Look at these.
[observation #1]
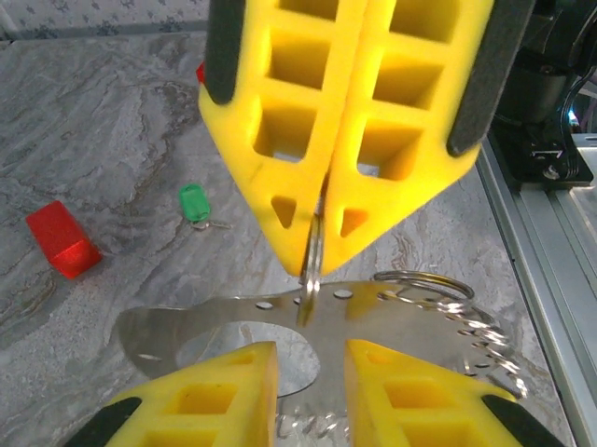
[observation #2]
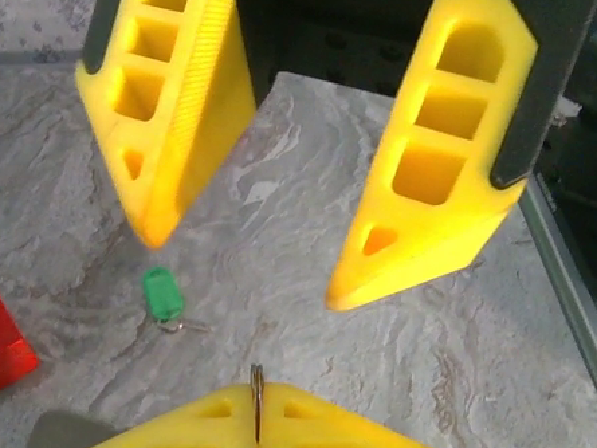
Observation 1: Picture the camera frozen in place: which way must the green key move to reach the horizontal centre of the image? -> right
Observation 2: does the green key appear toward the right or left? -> left
